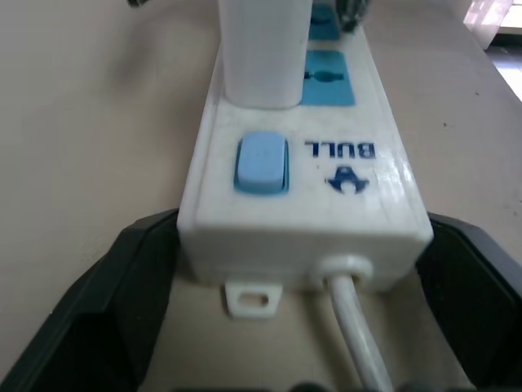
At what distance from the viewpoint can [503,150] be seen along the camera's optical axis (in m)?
0.13

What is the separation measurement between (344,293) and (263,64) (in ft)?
0.20

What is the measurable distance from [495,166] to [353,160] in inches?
3.26

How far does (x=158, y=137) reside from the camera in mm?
127

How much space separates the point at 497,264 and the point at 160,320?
0.08 metres

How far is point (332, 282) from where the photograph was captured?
80 mm

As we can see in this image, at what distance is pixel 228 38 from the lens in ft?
0.26

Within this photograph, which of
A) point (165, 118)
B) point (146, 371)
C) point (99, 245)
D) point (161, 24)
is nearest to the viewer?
point (146, 371)

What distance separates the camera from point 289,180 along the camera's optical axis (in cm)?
7.8

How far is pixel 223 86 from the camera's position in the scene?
9.9 centimetres

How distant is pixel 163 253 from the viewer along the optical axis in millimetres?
82

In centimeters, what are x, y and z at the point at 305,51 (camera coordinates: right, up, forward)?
(1.2, 3.9, 8.5)

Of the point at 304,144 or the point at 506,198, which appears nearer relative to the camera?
the point at 304,144

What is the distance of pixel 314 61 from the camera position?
0.11 m

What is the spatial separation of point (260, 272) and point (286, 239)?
1.6cm

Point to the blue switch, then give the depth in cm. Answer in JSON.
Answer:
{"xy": [261, 163], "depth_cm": 7.6}

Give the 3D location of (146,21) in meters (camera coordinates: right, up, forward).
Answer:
(-0.065, 0.100, 0.180)

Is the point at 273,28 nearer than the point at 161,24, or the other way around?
the point at 273,28
